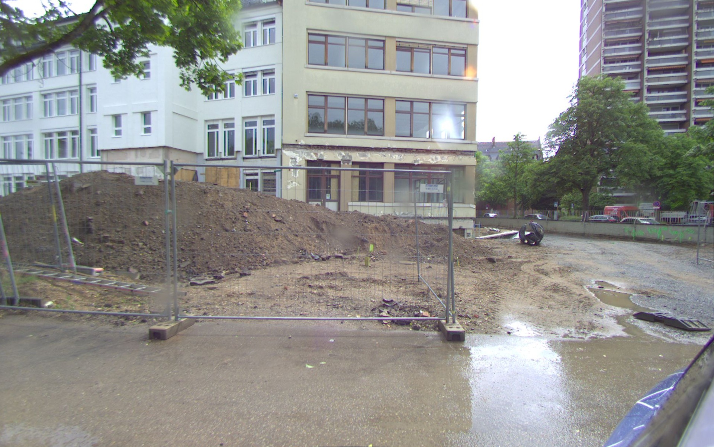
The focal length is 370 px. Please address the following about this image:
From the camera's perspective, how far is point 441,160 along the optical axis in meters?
25.0

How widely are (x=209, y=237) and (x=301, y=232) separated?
3.13 metres

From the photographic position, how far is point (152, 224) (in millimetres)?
9557

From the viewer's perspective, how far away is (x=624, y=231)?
2407 cm

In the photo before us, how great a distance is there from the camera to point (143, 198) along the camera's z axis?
10291mm

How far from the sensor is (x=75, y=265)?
26.6ft

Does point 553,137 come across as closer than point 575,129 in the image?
Yes

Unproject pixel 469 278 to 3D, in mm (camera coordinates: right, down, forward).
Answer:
(2726, 1323, 8618)

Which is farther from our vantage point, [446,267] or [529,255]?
[529,255]

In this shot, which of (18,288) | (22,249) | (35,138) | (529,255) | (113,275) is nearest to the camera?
(18,288)

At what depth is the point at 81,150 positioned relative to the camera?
36.0m

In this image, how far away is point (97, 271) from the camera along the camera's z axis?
22.4 feet

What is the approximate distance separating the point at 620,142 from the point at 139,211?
3342 cm

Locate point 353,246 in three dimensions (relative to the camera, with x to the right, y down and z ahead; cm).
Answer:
(3, 95, 1334)

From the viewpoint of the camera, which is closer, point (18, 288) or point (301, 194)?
point (18, 288)

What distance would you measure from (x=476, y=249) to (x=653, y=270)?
513 cm

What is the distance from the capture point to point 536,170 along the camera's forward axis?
112 ft

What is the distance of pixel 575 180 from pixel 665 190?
72.6ft

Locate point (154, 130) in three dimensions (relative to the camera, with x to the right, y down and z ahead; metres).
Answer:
(-15.42, -6.63, 28.81)

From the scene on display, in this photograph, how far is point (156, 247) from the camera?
29.2 feet

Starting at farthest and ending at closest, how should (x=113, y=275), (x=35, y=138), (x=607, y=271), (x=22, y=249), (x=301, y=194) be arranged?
(x=35, y=138) → (x=301, y=194) → (x=607, y=271) → (x=22, y=249) → (x=113, y=275)

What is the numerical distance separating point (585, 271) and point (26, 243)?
14234mm

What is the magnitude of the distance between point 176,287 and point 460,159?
2152cm
